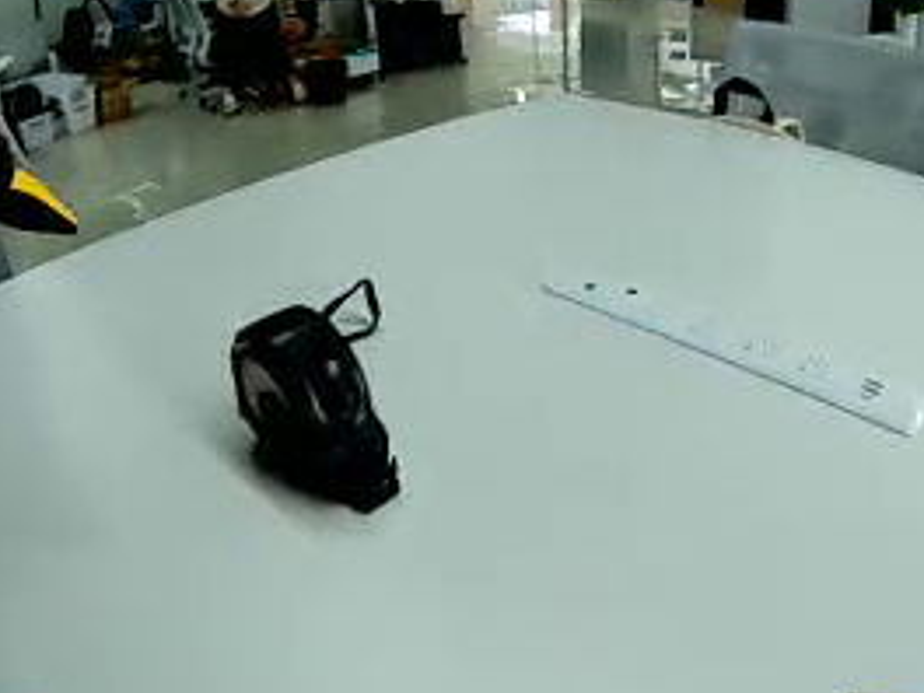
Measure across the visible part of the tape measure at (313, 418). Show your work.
Real span ~ 10.2 cm
Edges: (301, 305), (322, 500)
Span in the image = sqrt((322 - 301)**2 + (500 - 305)**2) = 196 px
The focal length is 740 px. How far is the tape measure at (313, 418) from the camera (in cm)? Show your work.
Depth = focal length * real span / span in the image = 740 * 10.2 / 196 = 38.5 cm
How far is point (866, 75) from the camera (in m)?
0.931
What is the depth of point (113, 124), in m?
4.483
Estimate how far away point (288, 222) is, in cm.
72.7
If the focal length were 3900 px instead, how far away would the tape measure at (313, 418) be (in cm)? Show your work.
Depth = focal length * real span / span in the image = 3900 * 10.2 / 196 = 203.0 cm
